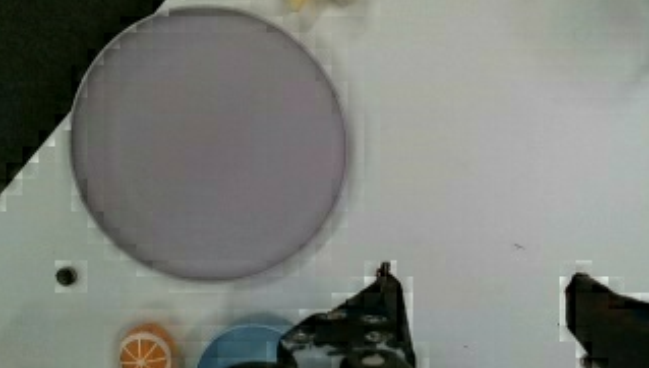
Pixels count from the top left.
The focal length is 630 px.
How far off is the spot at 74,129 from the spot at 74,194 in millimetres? 56 mm.
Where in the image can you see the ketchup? Not visible.
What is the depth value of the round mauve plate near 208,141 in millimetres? 527 mm.
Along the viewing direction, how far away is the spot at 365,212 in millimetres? 536 mm.
